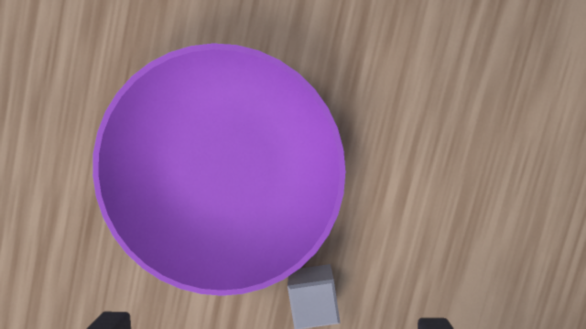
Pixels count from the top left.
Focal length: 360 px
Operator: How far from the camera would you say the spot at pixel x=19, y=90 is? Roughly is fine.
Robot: About 0.21 metres.
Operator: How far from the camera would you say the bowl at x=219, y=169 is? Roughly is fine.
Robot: About 0.21 metres.
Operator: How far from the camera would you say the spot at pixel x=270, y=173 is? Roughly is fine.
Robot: About 0.21 metres.
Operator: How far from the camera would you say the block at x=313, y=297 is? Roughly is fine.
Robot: About 0.19 metres.
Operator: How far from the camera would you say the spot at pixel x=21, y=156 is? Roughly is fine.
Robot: About 0.21 metres.
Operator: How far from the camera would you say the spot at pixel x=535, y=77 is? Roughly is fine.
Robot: About 0.20 metres.
